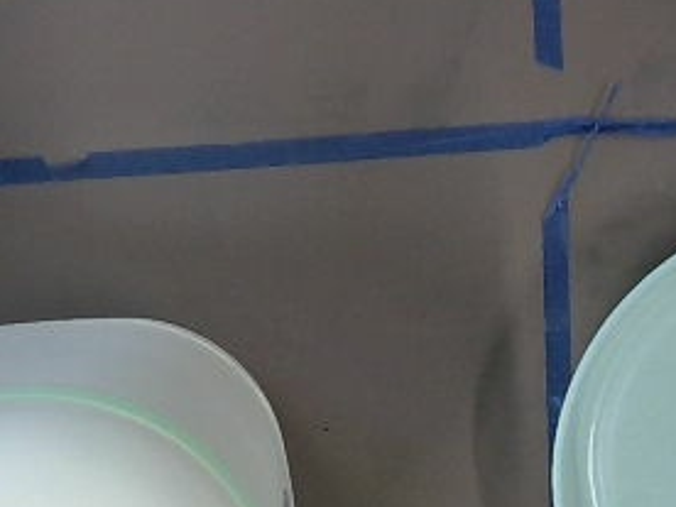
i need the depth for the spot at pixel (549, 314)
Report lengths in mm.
439 millimeters
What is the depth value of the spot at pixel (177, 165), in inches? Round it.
17 inches
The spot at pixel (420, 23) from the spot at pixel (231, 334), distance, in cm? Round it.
14 centimeters
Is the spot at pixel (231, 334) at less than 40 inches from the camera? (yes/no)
yes
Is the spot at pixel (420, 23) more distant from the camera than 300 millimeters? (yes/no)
yes
